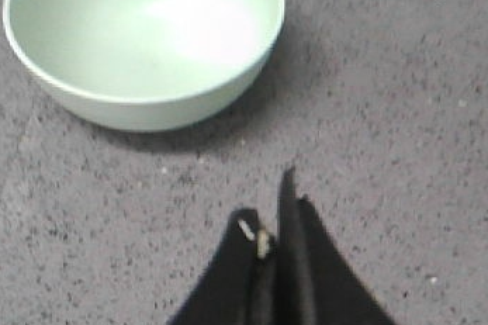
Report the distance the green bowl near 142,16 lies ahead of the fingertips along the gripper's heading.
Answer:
28.3 centimetres
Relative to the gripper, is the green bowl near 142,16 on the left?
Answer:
yes
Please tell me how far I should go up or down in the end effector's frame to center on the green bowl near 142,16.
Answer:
down: 3.9 centimetres
